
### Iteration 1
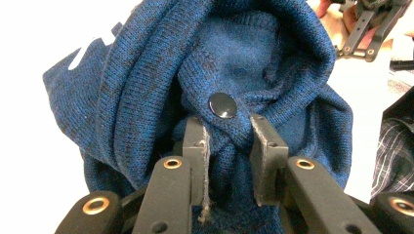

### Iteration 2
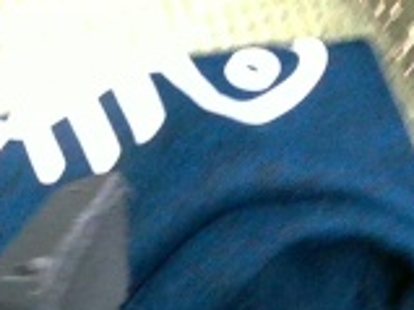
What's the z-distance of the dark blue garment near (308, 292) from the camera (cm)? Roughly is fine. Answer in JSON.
{"result_cm": 20}

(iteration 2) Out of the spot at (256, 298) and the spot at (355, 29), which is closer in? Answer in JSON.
{"result": "spot at (256, 298)"}

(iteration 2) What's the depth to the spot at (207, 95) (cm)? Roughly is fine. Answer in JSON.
{"result_cm": 25}

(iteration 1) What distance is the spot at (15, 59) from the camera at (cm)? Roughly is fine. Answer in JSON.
{"result_cm": 22}

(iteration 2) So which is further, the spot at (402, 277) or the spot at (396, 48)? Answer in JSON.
{"result": "spot at (396, 48)"}

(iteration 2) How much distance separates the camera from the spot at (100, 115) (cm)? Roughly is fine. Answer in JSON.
{"result_cm": 26}

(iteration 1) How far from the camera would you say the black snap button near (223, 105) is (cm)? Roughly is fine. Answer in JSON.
{"result_cm": 9}

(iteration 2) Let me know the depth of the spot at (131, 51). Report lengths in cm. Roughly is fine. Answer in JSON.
{"result_cm": 28}

